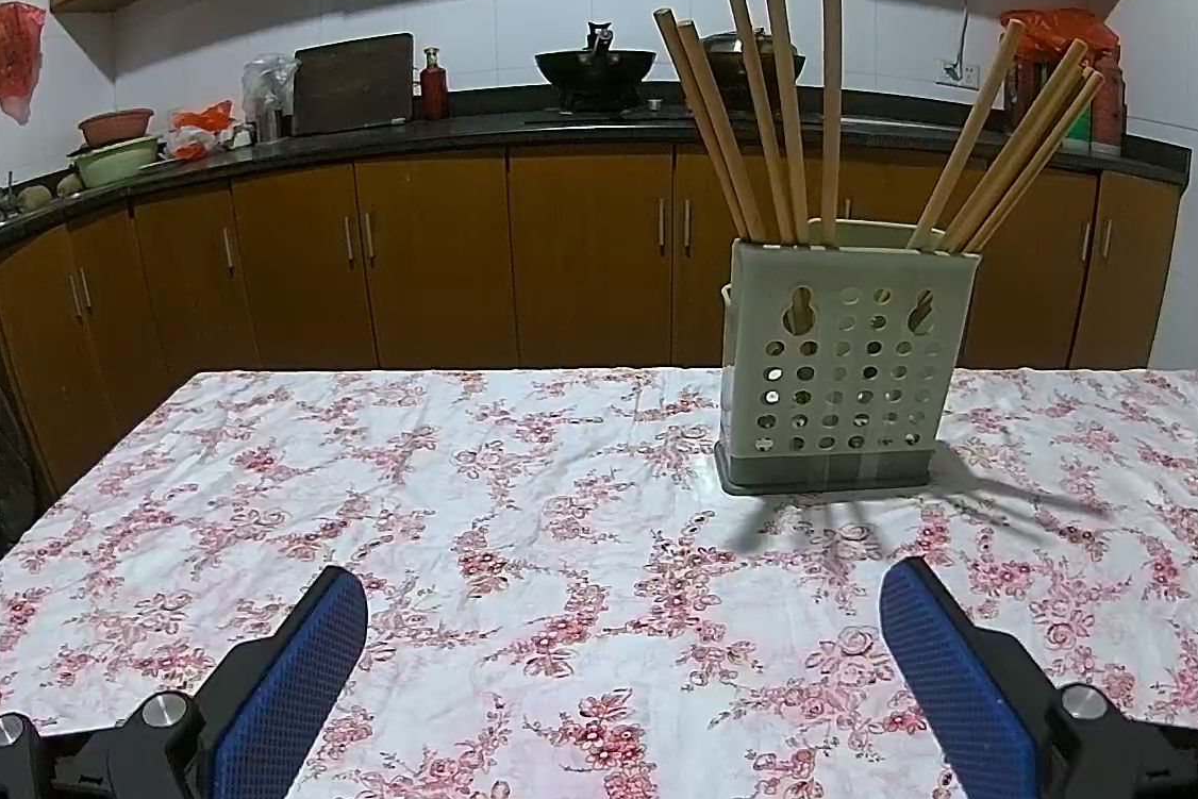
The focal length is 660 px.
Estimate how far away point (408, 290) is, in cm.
156.3
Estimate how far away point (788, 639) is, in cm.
26.4
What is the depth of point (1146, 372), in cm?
51.5
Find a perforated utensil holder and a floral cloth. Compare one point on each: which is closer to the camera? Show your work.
Perforated utensil holder: pixel (842, 344), depth ≈ 33.1 cm
Floral cloth: pixel (624, 791), depth ≈ 19.9 cm
Comparison: 19.9 < 33.1
Closer to the camera: floral cloth
